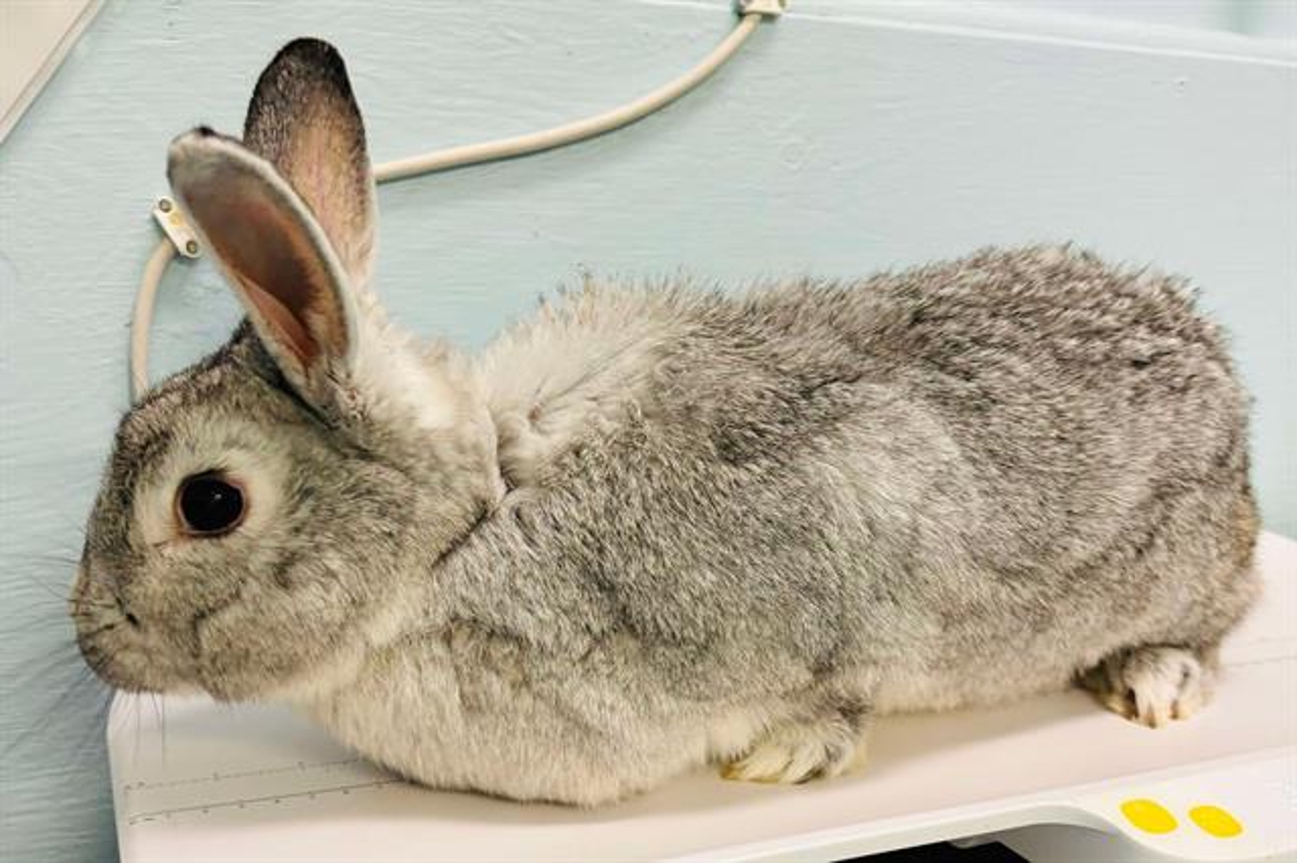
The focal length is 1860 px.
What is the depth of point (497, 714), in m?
0.624
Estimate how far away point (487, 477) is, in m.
0.630
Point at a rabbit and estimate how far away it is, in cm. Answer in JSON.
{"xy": [655, 501], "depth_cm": 63.0}
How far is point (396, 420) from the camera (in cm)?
61.1
